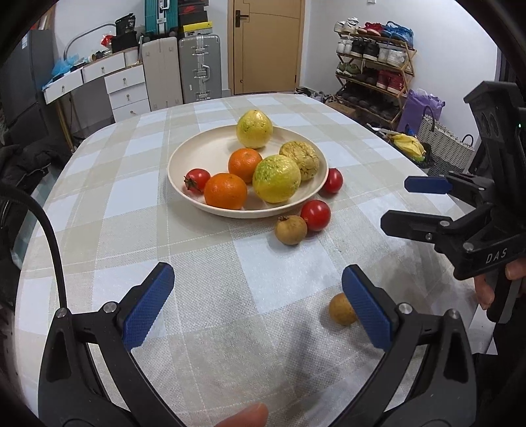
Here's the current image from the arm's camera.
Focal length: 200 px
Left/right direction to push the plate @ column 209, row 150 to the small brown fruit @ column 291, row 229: right.
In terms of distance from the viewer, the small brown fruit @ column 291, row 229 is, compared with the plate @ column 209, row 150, closer.
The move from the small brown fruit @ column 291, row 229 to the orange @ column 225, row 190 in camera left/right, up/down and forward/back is 3 in to the left, 2 in up and 1 in forward.
